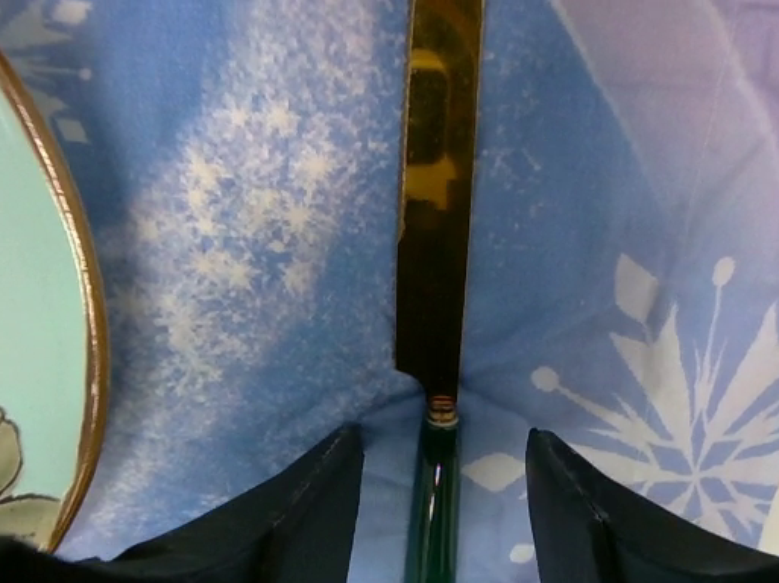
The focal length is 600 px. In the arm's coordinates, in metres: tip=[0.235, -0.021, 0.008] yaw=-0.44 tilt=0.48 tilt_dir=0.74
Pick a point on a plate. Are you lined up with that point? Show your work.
Plate: at (14, 299)
Spot straight below the gripper: (441, 441)
Gap right in the image ≈ -0.085 m
Gap up in the image ≈ 0.044 m
Image right, in the arm's axes = (cos(yaw), sin(yaw)) = (cos(-0.44), sin(-0.44)) = (0.905, -0.426)
Image up, in the arm's axes = (-sin(yaw), cos(yaw)) = (0.426, 0.905)
Move = gap right × image right + gap up × image up = -0.085 × (0.905, -0.426) + 0.044 × (0.426, 0.905) = (-0.058, 0.076) m
New position = tip + move = (0.235, -0.021) + (-0.058, 0.076) = (0.177, 0.055) m
Distance to move = √((-0.058)² + 0.076²) = 0.096 m
Lined up (within 0.02 m)? 0.096 ≥ 0.02, so no
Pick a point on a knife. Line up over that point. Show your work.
Knife: at (435, 223)
Spot straight below the gripper: (441, 441)
Gap right in the image ≈ 0.000 m
Gap up in the image ≈ 0.054 m
Image right, in the arm's axes = (cos(yaw), sin(yaw)) = (cos(-0.44), sin(-0.44)) = (0.905, -0.426)
Image up, in the arm's axes = (-sin(yaw), cos(yaw)) = (0.426, 0.905)
Move = gap right × image right + gap up × image up = 0.000 × (0.905, -0.426) + 0.054 × (0.426, 0.905) = (0.023, 0.049) m
New position = tip + move = (0.235, -0.021) + (0.023, 0.049) = (0.258, 0.028) m
Distance to move = √(0.023² + 0.049²) = 0.054 m
Lined up before the move (within 0.02 m)? 0.054 ≥ 0.02, so no
